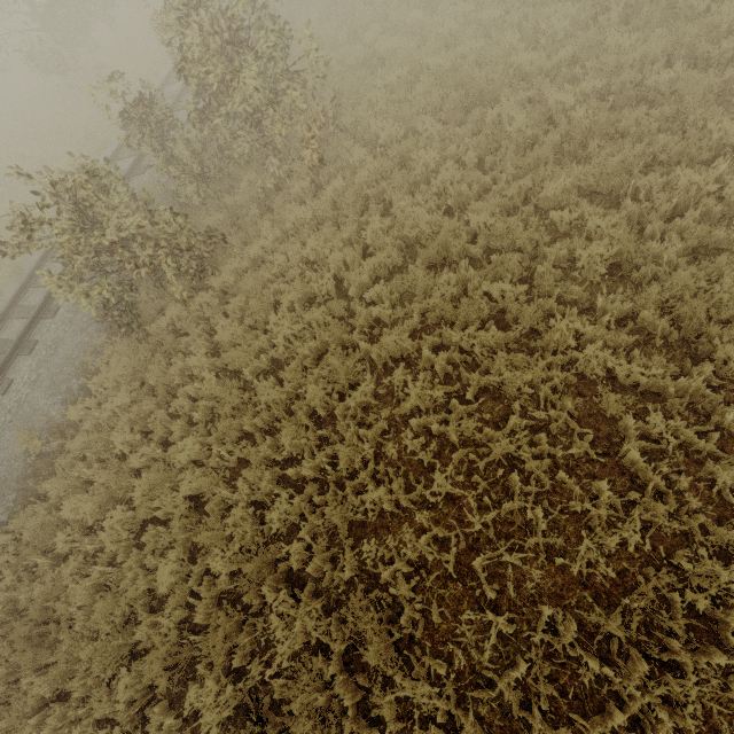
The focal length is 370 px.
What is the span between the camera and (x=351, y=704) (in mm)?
4242

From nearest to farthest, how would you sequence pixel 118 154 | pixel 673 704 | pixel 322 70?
pixel 673 704, pixel 322 70, pixel 118 154

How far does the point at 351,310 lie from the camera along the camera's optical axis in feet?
23.2

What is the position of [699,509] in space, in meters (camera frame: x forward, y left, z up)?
(4.12, -3.73, -1.60)

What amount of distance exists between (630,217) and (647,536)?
4.72m

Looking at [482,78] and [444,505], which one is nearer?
[444,505]

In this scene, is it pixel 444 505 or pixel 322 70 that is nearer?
pixel 444 505

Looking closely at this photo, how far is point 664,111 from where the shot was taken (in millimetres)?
6254

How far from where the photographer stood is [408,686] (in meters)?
3.88

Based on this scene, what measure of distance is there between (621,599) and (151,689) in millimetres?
6323

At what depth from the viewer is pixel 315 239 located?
7.56 meters

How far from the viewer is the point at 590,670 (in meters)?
3.82

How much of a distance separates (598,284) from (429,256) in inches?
104

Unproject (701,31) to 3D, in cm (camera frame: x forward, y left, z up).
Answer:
(659, -600, 602)

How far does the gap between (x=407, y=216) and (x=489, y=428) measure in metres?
4.45

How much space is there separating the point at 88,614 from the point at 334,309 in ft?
21.0

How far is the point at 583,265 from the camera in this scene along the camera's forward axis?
5863 mm

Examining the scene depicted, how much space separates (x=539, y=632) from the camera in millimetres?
3930

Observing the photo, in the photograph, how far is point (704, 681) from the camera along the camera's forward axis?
3.56 metres

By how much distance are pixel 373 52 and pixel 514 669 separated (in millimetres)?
14455

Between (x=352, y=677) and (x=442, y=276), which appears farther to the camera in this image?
(x=442, y=276)

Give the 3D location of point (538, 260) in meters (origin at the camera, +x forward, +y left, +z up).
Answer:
(6.07, -2.83, 1.75)

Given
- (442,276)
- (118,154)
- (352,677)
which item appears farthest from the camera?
(118,154)
